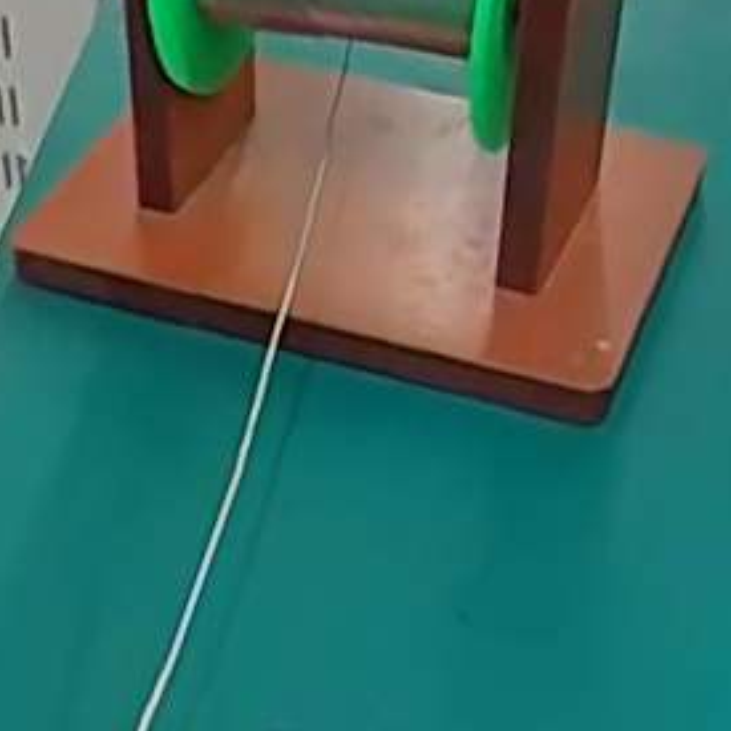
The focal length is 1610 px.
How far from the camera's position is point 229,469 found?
339 mm

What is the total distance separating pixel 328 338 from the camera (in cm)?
34.5

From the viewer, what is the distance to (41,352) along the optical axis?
0.362 m

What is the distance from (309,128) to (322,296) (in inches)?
2.82

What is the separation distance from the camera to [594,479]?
0.327 metres

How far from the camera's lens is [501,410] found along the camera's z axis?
33.8 cm

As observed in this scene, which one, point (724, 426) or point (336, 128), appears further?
point (336, 128)

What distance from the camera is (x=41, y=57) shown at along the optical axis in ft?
2.673

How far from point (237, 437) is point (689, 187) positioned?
0.117 metres

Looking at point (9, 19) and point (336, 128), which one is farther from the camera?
point (9, 19)

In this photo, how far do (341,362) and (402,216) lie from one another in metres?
0.046

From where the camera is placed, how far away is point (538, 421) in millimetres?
336

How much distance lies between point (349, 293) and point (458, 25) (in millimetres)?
64

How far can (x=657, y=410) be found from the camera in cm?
34.3

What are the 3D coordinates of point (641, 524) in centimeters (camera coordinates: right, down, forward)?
(5.4, 3.1, 31.8)

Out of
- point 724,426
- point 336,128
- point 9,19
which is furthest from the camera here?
point 9,19

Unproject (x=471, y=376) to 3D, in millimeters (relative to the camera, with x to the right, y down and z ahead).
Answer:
(22, 2, 337)

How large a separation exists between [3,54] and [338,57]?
445mm

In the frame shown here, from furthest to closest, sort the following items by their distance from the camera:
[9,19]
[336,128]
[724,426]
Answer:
1. [9,19]
2. [336,128]
3. [724,426]

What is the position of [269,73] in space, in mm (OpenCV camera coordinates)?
(-26, -78, 434)

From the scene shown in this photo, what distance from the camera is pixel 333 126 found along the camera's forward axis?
41.5 centimetres

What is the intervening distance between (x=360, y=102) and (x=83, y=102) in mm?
75
